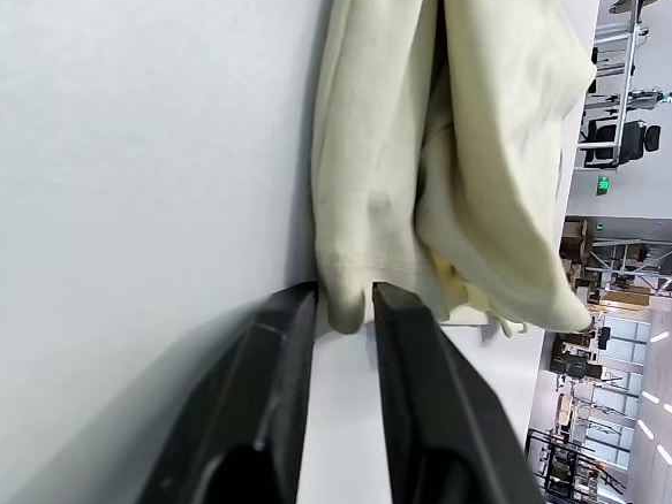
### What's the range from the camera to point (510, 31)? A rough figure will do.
11 cm

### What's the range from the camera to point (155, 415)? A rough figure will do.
7 cm

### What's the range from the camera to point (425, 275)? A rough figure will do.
12 cm

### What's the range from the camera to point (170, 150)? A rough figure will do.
7 cm

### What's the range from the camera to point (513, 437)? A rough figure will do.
5 cm

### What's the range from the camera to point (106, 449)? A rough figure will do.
7 cm

